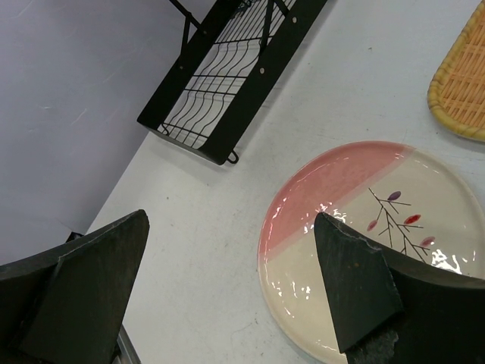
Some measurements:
Between the glossy pink-and-white plate seen at (396, 195) and the image centre, which has the larger pixel x-coordinate, the centre or the object? -> the object
Turned upside down by a half turn, would the image show the glossy pink-and-white plate seen at (396, 195) in its right half? -> no
With columns numbered from the right edge, is the column shift that would bring the yellow woven plate seen at (457, 87) to the centre negative or positive? -> positive
